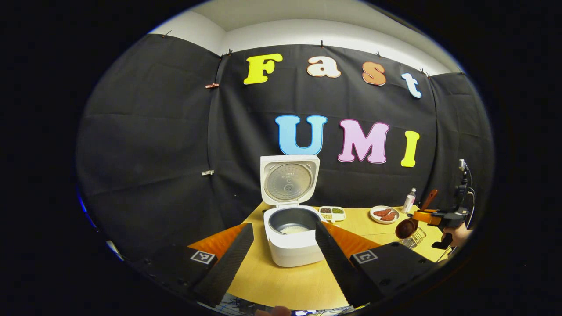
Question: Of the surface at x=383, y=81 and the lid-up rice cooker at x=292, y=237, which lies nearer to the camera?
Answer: The lid-up rice cooker at x=292, y=237 is closer.

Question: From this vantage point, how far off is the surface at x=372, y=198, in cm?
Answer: I'd estimate 81.1 cm.

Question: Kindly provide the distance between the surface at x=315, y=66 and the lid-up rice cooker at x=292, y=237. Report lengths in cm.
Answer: About 108.6 cm, straight-line.

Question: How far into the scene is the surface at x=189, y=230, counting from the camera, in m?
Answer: It's roughly 0.698 m from the lens.

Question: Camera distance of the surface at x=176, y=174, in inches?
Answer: Roughly 26.4 in.

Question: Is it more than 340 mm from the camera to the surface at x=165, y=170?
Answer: Yes.

